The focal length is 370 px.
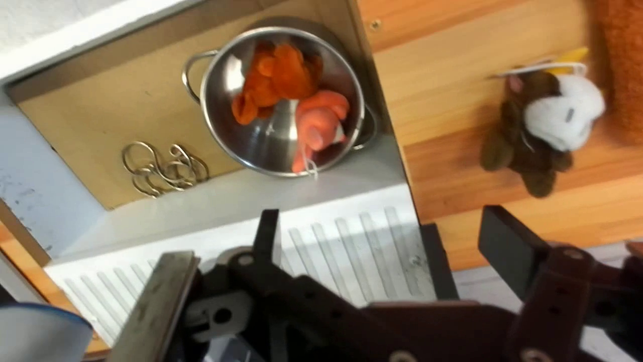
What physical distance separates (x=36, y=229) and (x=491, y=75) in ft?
1.262

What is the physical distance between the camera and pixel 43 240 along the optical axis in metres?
0.332

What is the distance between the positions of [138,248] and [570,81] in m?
0.319

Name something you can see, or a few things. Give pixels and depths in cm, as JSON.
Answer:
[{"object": "orange toy", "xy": [292, 72], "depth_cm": 26.8}, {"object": "pot", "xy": [251, 141], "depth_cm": 31.1}, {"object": "pink toy", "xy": [319, 120], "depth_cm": 28.5}]

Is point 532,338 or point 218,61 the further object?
point 218,61

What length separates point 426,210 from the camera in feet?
0.831

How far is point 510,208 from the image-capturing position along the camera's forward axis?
0.242m

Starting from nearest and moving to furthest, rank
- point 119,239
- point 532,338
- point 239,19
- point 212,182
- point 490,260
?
1. point 532,338
2. point 490,260
3. point 239,19
4. point 119,239
5. point 212,182

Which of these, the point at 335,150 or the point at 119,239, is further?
the point at 119,239

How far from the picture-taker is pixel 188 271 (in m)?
0.106

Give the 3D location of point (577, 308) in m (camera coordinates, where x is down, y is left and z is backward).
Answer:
(0.031, -0.062, -0.089)

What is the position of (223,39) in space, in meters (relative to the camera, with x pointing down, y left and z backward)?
(-0.116, 0.079, -0.302)

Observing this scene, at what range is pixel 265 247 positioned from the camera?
0.405 ft

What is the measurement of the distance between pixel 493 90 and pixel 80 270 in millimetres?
355

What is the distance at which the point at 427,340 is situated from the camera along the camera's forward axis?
0.082 metres

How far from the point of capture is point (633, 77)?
19.0 cm

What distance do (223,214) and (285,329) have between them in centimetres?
22.2

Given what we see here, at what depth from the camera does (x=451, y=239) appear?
262mm
